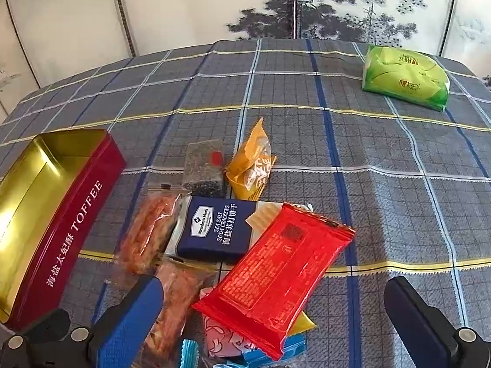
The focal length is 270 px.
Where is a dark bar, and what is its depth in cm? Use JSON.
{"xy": [205, 167], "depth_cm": 24.0}
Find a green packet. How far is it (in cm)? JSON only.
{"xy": [406, 82], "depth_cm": 32.2}
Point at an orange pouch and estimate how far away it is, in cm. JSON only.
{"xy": [250, 167], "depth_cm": 23.4}
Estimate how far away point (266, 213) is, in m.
0.219
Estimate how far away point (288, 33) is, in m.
0.615
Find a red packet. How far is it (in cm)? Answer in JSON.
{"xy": [276, 275], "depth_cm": 16.7}
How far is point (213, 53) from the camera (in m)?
0.470
